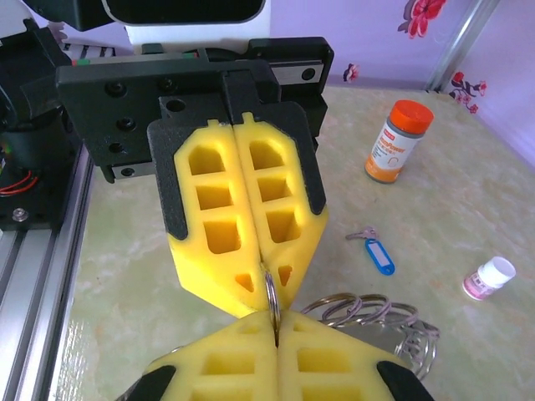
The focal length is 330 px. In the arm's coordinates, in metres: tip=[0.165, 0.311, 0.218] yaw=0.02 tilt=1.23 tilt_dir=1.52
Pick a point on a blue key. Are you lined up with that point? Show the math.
Blue key: at (380, 253)
Spot straight below the gripper: below the picture
Gap right in the picture ~ 0.168 m
Gap up in the picture ~ 0.185 m
Picture right, in the arm's axes = (cos(yaw), sin(yaw)) = (cos(0.02), sin(0.02)) = (1.000, 0.020)
Picture up, in the arm's axes = (-sin(yaw), cos(yaw)) = (-0.020, 1.000)
Move = gap right * picture right + gap up * picture up = 0.168 * (1.000, 0.020) + 0.185 * (-0.020, 1.000) = (0.164, 0.188) m
Goal = tip + move = (0.165, 0.311) + (0.164, 0.188) = (0.329, 0.499) m
Length of the move = sqrt(0.164**2 + 0.188**2) = 0.249 m
Lined up (within 0.02 m)? 0.249 >= 0.02, so no
